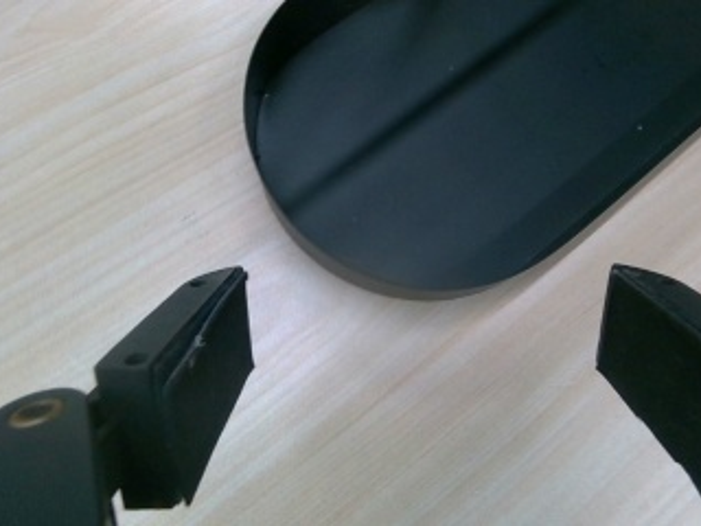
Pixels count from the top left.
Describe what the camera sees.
A black tray with a rounded end and a low rim lies on a light wood-grain surface, running out of view at the upper right. The tray looks empty apart from a few tiny specks. Two dark gripper fingers reach in from the lower left and the right edge, with nothing between them.
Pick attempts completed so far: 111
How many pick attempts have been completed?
111 pick attempts.
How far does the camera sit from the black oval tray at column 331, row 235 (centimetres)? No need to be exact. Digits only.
21
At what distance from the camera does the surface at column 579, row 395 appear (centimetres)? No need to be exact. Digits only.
19
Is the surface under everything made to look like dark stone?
No, it looks like pale wood.
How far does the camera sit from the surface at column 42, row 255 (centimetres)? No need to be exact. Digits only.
20
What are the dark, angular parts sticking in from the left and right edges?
The gripper's fingers.
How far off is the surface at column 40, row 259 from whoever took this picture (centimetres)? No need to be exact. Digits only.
20
